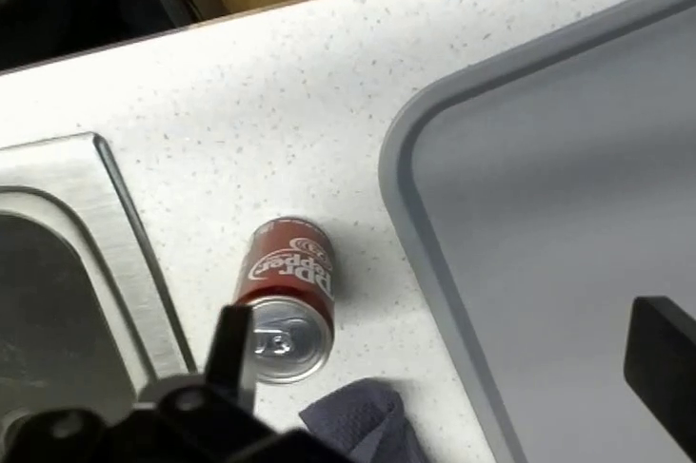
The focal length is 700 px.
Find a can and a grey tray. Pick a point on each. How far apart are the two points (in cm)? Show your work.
Can: pixel (286, 285), depth ≈ 35.2 cm
Grey tray: pixel (666, 155), depth ≈ 40.9 cm
Difference in the image plane ≈ 23.3 cm
Depth difference = 40.9 − 35.2 = 5.7 cm
Straight-line distance = √(difference in the image plane² + depth difference²) = √(23.3² + 5.7²) = 24.0 cm
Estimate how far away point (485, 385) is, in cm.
47.1
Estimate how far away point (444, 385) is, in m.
0.481
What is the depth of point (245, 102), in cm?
40.3
